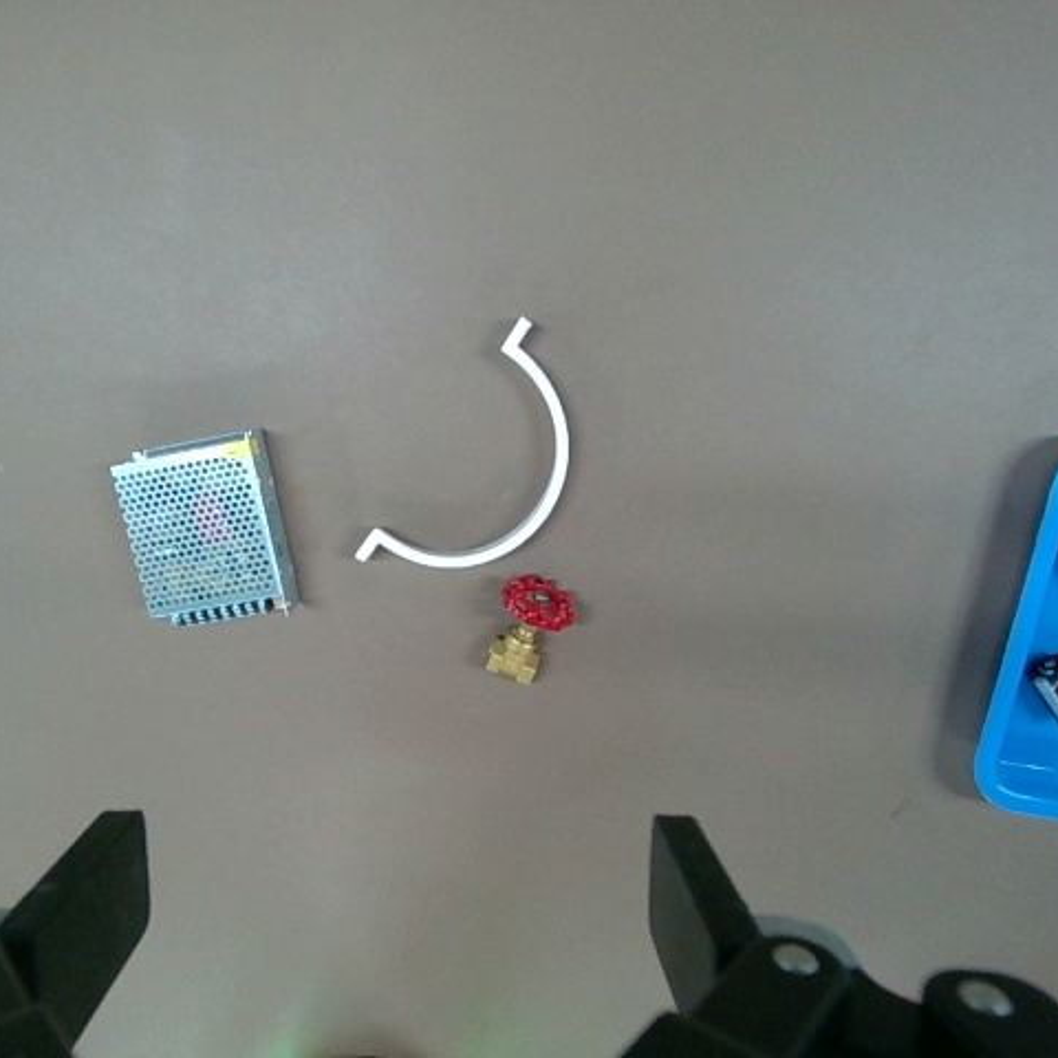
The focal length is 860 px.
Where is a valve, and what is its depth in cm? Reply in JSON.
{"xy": [536, 600], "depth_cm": 57.9}
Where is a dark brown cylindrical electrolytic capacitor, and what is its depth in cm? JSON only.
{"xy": [1054, 673], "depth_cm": 56.6}
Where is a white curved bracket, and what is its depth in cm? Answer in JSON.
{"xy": [441, 560], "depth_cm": 58.8}
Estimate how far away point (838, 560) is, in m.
0.59
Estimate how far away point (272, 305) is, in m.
0.58
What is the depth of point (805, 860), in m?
0.64
